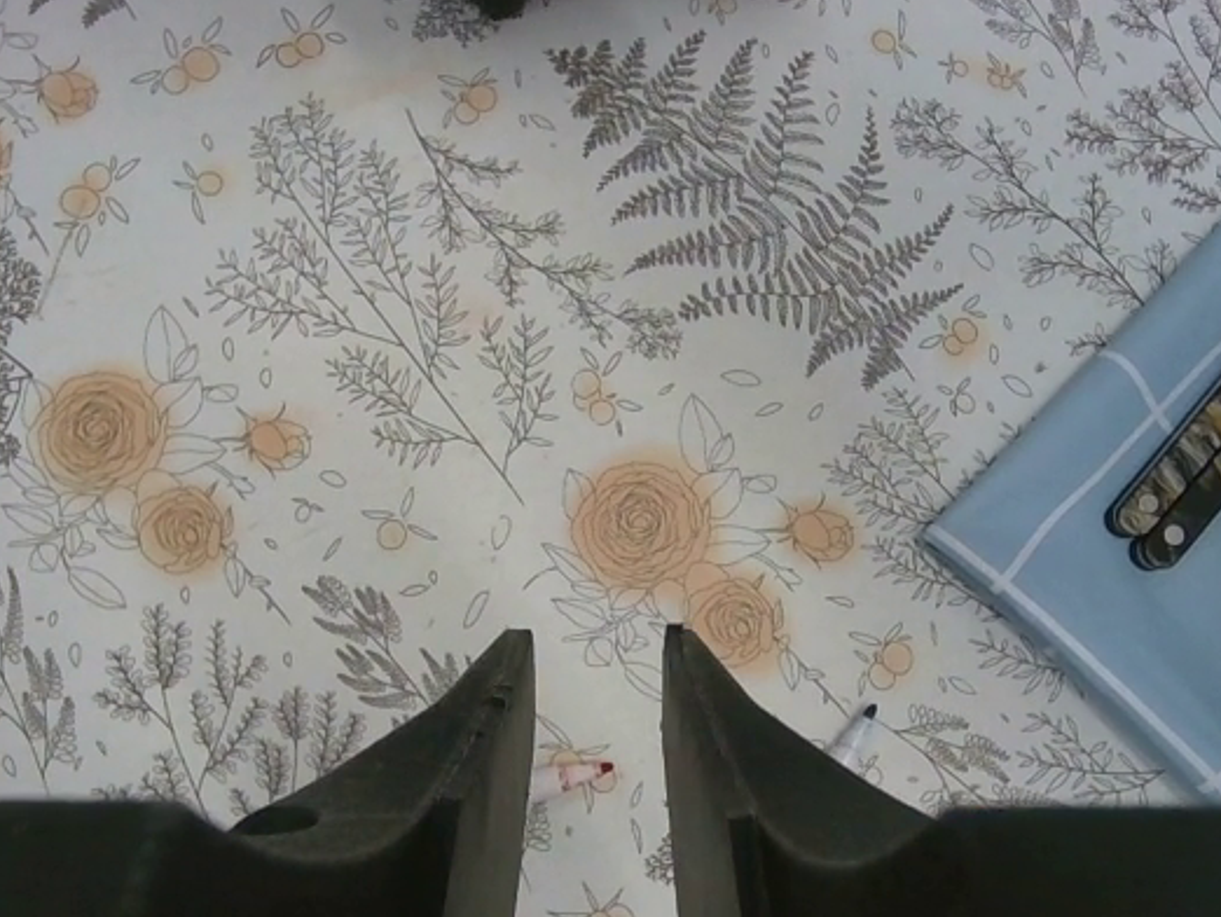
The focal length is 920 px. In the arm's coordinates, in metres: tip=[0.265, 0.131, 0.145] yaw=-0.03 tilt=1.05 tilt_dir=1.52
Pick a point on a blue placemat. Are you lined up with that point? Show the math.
Blue placemat: at (1210, 651)
Spot straight below the gripper: (584, 676)
Offset right in the image ≈ 0.192 m
Offset up in the image ≈ 0.007 m
Image right, in the arm's axes = (cos(yaw), sin(yaw)) = (cos(-0.03), sin(-0.03)) = (1.000, -0.030)
Image up, in the arm's axes = (-sin(yaw), cos(yaw)) = (0.030, 1.000)
Move = offset right × image right + offset up × image up = 0.192 × (1.000, -0.030) + 0.007 × (0.030, 1.000) = (0.192, 0.001) m
Target = tip + move = (0.265, 0.131) + (0.192, 0.001) = (0.457, 0.132) m
Length of the move = √(0.192² + 0.001²) = 0.192 m
Lined up (within 0.02 m)? 0.192 ≥ 0.02, so no
